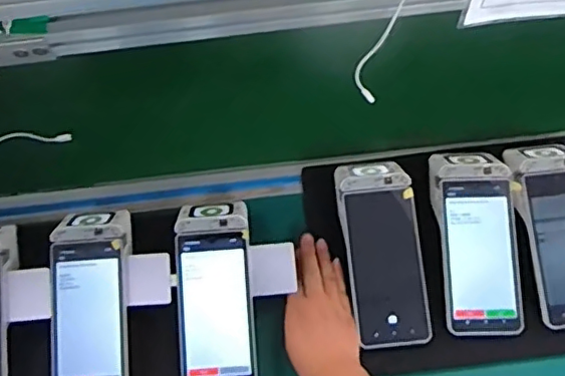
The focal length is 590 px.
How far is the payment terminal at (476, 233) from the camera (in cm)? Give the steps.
Endpoints: (468, 153), (484, 337)
True size: about 21.3 cm
Size in the image = sqrt((484 - 468)^2 + (337 - 153)^2) = 185 px
Distance = focal length * true size / size in the image = 590 * 21.3 / 185 = 67.9 cm
